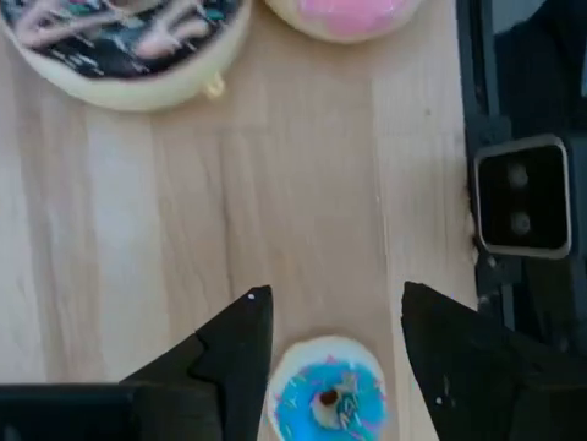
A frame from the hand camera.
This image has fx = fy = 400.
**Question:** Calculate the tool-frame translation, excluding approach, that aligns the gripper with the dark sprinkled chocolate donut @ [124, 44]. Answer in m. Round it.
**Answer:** Left 0.06 meters, up 0.07 meters

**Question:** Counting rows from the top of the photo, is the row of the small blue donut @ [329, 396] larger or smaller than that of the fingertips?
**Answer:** Larger

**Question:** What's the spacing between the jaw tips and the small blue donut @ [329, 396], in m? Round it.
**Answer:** 0.07 meters

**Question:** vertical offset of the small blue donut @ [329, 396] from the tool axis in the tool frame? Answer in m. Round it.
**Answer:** Down 0.06 meters

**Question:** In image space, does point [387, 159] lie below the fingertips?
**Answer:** No

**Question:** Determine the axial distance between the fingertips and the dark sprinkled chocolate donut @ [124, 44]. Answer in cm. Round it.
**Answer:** 4 centimeters

